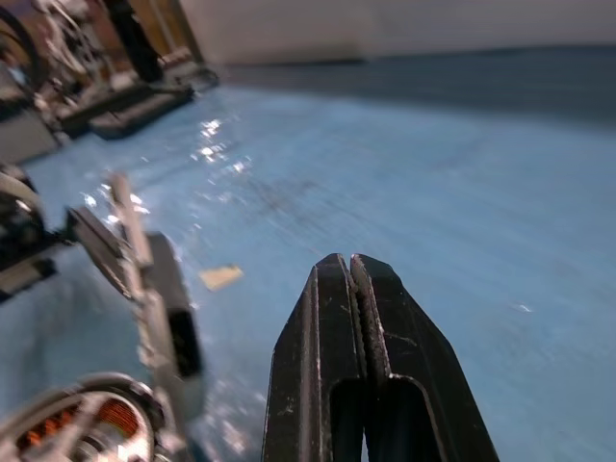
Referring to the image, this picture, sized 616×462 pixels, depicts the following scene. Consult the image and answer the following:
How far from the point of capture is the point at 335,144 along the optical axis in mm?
397

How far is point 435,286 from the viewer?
0.198 meters

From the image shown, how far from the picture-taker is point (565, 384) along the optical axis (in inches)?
5.59

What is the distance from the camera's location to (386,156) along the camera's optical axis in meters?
0.341

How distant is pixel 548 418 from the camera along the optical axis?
0.440 feet

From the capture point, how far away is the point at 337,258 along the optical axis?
89mm

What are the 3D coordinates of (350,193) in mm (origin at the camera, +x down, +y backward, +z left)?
(-33, -300, -36)

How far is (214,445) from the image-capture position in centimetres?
16.1

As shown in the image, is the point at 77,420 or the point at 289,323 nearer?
the point at 289,323

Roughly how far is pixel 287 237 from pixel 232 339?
0.092 metres

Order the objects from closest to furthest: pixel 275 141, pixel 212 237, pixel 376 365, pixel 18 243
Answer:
pixel 376 365 < pixel 18 243 < pixel 212 237 < pixel 275 141

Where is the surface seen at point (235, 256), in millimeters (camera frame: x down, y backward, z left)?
(15, -272, 50)

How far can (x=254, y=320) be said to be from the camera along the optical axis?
214mm

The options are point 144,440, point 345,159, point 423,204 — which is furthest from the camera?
point 345,159

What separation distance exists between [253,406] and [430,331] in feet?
0.408

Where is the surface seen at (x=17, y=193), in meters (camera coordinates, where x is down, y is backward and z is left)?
(-0.024, -0.211, 0.163)

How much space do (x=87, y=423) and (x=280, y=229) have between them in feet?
0.562

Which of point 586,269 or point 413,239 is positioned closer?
point 586,269

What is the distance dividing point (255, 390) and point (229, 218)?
0.578 feet

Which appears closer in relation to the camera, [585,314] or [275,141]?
[585,314]

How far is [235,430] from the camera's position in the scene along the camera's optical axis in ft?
0.535

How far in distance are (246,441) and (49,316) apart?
7.84 inches
